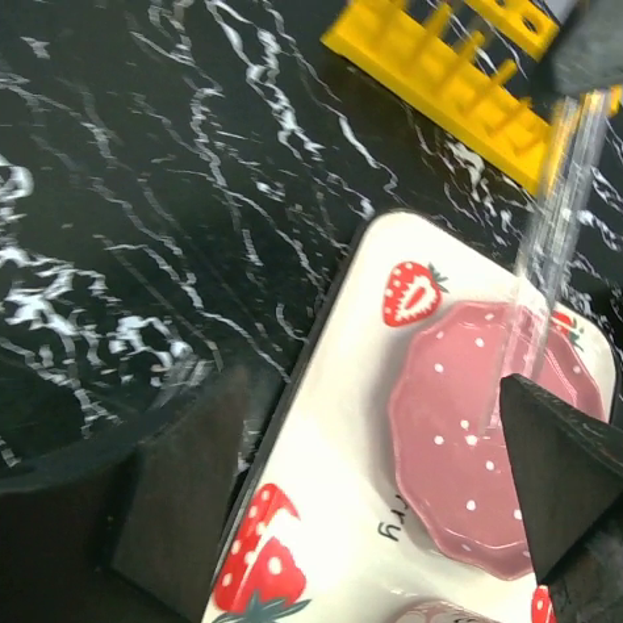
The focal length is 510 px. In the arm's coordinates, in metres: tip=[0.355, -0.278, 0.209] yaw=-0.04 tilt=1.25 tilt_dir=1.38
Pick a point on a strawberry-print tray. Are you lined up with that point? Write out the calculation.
Strawberry-print tray: at (325, 552)
Spot straight below the gripper: (244, 449)
Offset right in the picture ≈ 0.055 m
Offset up in the picture ≈ -0.059 m
Picture right, in the arm's axes = (cos(yaw), sin(yaw)) = (cos(-0.04), sin(-0.04)) = (0.999, -0.040)
Picture up, in the arm's axes = (-sin(yaw), cos(yaw)) = (0.040, 0.999)
Move = offset right × picture right + offset up × picture up = 0.055 × (0.999, -0.040) + (-0.059) × (0.040, 0.999) = (0.053, -0.061) m
Goal = tip + move = (0.355, -0.278) + (0.053, -0.061) = (0.408, -0.339) m
Length of the move = √(0.053² + (-0.061)²) = 0.081 m
Lined up (within 0.02 m)? 0.081 ≥ 0.02, so no
